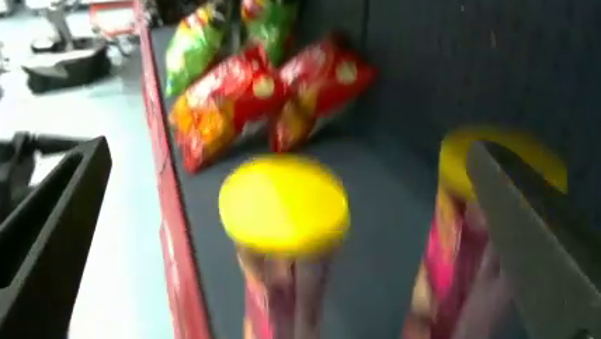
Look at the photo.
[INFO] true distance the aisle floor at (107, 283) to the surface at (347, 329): 57.9 inches
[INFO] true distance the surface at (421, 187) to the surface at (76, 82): 115.4 inches
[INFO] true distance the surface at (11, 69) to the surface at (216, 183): 130.5 inches
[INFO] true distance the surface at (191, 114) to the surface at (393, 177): 11.6 inches
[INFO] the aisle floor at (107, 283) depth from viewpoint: 64.7 inches
